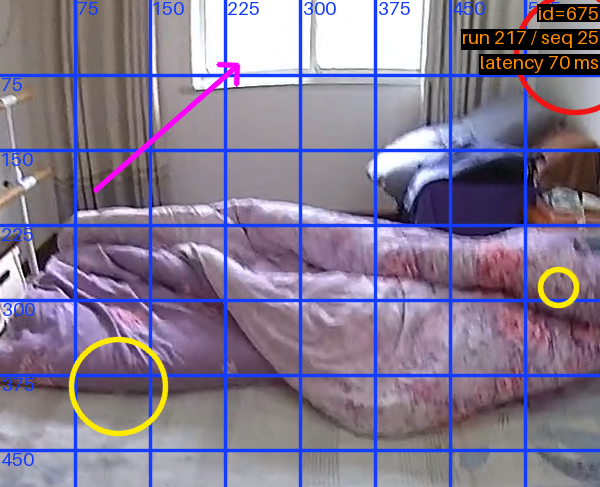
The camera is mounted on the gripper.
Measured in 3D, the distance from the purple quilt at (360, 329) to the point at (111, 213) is 3.3 feet.
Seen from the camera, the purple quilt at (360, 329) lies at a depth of 3.9 feet.
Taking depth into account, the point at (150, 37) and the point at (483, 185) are 6.9 feet apart.
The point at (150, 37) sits 10.6 feet from the camera.
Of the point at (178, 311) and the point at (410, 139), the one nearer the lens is the point at (178, 311).
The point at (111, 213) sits 5.9 feet from the camera.
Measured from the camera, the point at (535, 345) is 3.6 feet away.
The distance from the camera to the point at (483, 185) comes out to 7.9 feet.
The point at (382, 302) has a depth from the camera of 4.1 feet.
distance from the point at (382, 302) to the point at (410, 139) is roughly 6.6 feet
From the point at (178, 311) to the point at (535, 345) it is 2.8 feet.
